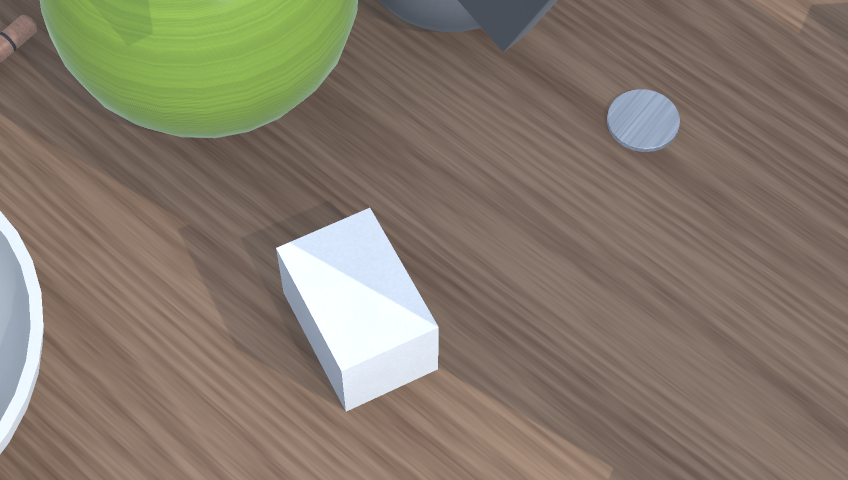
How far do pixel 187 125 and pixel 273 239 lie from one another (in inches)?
1.57

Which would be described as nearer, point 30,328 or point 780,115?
point 30,328

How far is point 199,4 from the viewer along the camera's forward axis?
373mm

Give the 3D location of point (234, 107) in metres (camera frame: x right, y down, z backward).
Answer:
(-0.048, -0.034, -0.393)

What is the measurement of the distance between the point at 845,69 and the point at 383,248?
15.2cm

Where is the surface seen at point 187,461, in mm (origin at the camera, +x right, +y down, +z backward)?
(-59, 55, -385)

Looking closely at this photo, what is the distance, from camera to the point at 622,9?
456 mm

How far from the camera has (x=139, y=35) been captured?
37.6 centimetres

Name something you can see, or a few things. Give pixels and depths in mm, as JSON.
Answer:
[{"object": "coin", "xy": [643, 120], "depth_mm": 434}]

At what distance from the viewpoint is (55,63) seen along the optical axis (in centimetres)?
44.6

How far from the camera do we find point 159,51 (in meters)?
0.377

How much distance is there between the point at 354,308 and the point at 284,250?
0.080ft

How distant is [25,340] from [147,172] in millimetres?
70

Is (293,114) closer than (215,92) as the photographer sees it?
No

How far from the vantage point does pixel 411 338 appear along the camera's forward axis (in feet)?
1.231

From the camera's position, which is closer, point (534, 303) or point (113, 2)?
point (113, 2)

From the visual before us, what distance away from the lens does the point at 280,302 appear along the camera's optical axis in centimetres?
40.7

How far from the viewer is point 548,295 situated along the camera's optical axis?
40.8 centimetres
